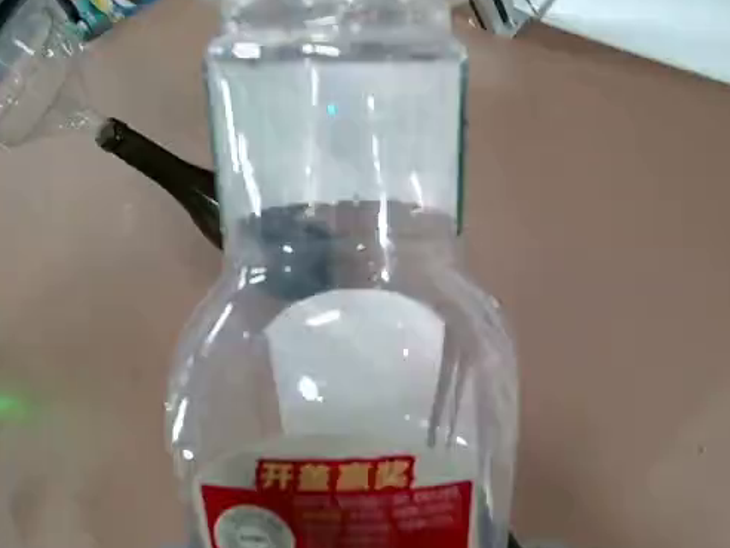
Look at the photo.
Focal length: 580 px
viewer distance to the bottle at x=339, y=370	10.8 centimeters
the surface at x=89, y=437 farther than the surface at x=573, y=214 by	25.3 centimeters
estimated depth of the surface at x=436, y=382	10.8 centimeters
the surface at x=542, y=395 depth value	52.4 centimeters
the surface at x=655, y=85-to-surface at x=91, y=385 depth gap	28.8 centimeters
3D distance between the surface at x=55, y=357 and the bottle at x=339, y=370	97.0 centimeters
